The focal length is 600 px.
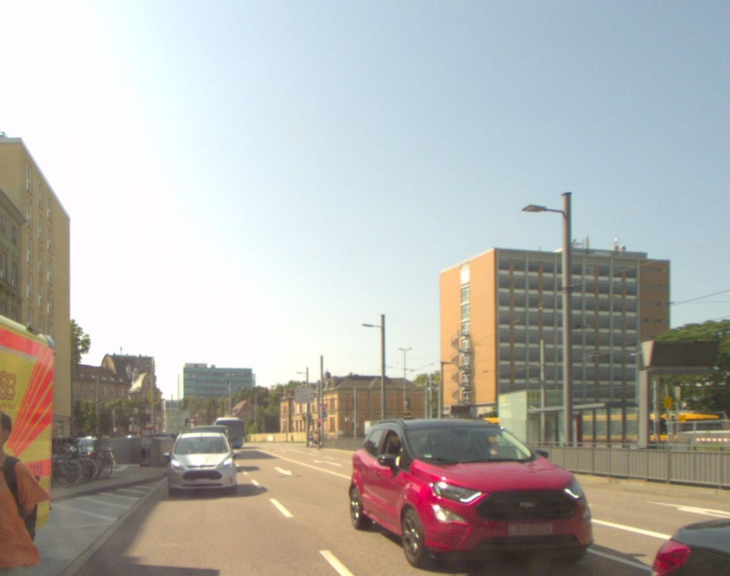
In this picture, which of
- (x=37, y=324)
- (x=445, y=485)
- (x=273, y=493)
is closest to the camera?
(x=445, y=485)

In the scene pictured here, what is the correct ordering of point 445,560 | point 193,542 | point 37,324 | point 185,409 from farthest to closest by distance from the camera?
point 185,409, point 37,324, point 193,542, point 445,560

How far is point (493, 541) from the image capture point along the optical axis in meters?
5.61

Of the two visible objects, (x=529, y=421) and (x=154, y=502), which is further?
(x=529, y=421)

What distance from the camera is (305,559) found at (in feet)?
22.9

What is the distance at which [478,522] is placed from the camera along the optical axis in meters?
5.73

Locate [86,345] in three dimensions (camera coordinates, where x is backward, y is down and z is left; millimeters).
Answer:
(-69215, 6029, 34156)

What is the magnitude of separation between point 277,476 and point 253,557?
1333 cm

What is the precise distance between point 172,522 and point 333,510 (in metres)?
3.34

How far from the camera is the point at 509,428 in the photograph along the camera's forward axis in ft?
154

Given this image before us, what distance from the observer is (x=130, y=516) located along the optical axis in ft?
34.2

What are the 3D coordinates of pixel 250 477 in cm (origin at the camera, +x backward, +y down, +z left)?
(-1991, 644, 385)

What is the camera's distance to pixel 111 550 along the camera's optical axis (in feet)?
23.8

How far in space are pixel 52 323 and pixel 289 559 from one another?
156 feet

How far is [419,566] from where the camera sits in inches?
231

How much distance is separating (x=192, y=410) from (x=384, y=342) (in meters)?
32.5

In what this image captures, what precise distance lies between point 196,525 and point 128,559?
2.81 meters

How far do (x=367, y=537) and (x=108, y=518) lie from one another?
5202 mm

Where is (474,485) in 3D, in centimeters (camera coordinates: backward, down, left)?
(-621, 198, -108)

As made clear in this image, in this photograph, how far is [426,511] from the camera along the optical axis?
6.03m

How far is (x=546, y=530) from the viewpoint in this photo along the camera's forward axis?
18.9 feet

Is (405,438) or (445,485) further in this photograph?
(405,438)

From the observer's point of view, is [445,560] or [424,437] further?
[424,437]
